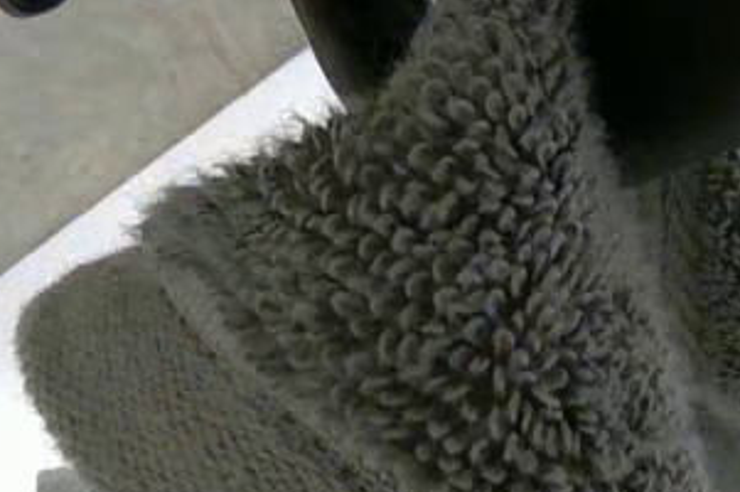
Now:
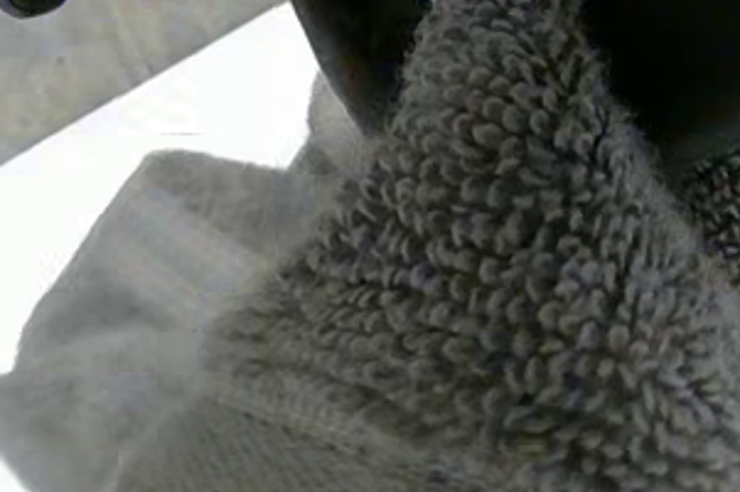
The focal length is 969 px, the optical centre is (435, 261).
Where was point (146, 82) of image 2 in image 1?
[254, 86]
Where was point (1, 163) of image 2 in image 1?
[126, 181]
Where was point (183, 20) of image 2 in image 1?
[290, 27]
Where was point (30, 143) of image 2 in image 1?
[151, 159]
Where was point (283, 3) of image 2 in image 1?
out of view
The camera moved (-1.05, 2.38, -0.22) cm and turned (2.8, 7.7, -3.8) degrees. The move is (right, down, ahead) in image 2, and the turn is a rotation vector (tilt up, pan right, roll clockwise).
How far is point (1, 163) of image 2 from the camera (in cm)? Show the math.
Match in image 1: (126, 181)
Lens distortion: small
Without the rotation = (126, 181) rotated by (-2.8, -7.7, 3.8) degrees = (-19, 200)
Shift in y = 200 - 163 = 37 px
Pixels from centre = 200 - 261 = -61 px
Depth = (focal length · move down - pixels from centre · move ahead) / shift = (969 · 2.38 - (-61) · (-0.22)) / 37 = (2306.22 - 13.42) / 37 = 2292.8 / 37 = 62.0 cm
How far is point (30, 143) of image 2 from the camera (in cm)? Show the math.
Match in image 1: (151, 159)
Lens distortion: small
Without the rotation = (151, 159) rotated by (-2.8, -7.7, 3.8) degrees = (11, 179)
Shift in y = 179 - 143 = 36 px
Pixels from centre = 179 - 261 = -82 px
Depth = (focal length · move down - pixels from centre · move ahead) / shift = (969 · 2.38 - (-82) · (-0.22)) / 36 = (2306.22 - 18.04) / 36 = 2288.18 / 36 = 63.6 cm
